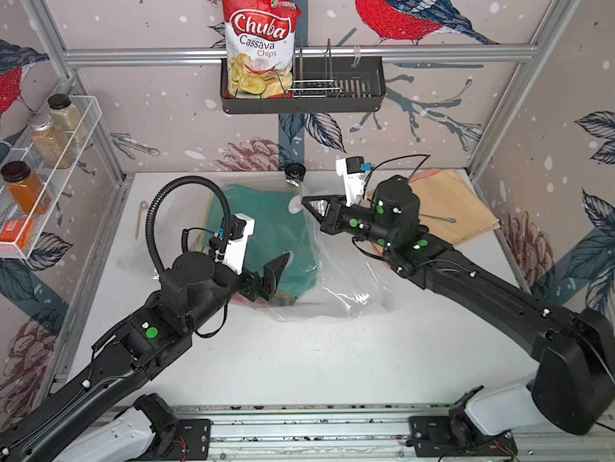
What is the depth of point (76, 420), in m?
0.440
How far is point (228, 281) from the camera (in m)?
0.591
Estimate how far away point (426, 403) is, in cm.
80.7
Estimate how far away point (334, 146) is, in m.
1.237
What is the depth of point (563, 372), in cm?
41.5
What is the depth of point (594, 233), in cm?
80.4
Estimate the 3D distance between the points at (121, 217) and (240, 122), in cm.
47.1
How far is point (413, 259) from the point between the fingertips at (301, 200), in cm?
25.6
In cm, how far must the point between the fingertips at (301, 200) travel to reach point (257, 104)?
30.5
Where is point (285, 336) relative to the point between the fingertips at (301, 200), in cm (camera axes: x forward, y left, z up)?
13.0, 3.1, -32.4
